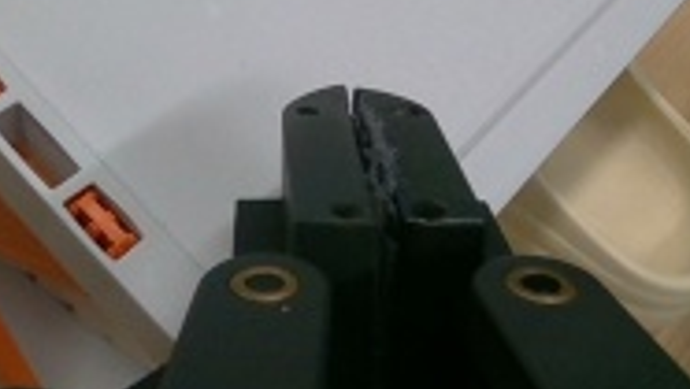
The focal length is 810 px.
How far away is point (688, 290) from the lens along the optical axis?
0.969 feet

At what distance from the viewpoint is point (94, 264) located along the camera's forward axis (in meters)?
0.097

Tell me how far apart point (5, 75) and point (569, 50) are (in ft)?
0.297

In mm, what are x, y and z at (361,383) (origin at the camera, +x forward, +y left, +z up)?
(82, -1, -19)

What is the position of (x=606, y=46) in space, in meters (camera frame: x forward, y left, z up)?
(0.142, -0.045, 0.026)

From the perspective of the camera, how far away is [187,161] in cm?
10.6

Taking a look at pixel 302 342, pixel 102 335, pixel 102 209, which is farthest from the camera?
pixel 102 335

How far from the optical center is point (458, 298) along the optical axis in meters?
0.082

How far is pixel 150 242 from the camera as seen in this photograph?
0.099m

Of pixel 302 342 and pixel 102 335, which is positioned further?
pixel 102 335

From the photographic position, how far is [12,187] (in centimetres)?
10.0

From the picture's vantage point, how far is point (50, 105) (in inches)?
3.99

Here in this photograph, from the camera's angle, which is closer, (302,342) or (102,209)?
(302,342)

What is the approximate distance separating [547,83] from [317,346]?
0.083m

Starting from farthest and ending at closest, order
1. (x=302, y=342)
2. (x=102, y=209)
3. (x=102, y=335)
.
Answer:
(x=102, y=335) → (x=102, y=209) → (x=302, y=342)

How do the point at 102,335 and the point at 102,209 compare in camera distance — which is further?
the point at 102,335

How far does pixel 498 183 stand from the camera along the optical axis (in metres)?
0.121

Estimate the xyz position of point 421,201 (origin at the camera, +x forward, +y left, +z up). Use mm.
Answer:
(83, -7, -1)

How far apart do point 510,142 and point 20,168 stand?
0.236 feet

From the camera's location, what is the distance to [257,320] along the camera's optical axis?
0.223 feet
